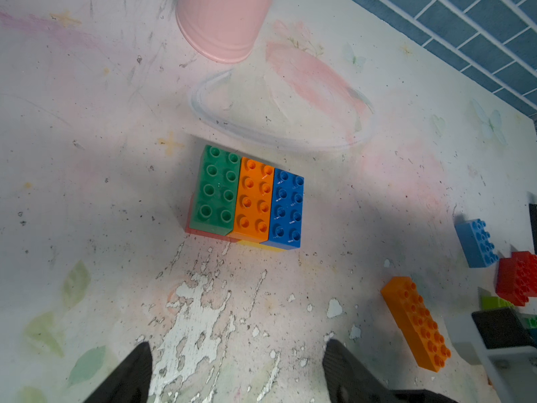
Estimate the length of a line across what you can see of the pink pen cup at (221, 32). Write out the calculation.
True size ≈ 8.3 cm
Endpoints: (181, 32), (259, 32)
Apparent size = 259 - 181 = 78 px
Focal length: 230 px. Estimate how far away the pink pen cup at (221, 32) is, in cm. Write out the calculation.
Depth = focal length · true size / apparent size = 230 · 8.3 / 78 = 24.5 cm
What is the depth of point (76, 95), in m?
0.197
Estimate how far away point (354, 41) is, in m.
0.359
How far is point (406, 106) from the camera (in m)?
0.372
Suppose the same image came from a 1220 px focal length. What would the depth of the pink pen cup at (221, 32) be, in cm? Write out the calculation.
Depth = focal length · true size / apparent size = 1220 · 8.3 / 78 = 129.8 cm
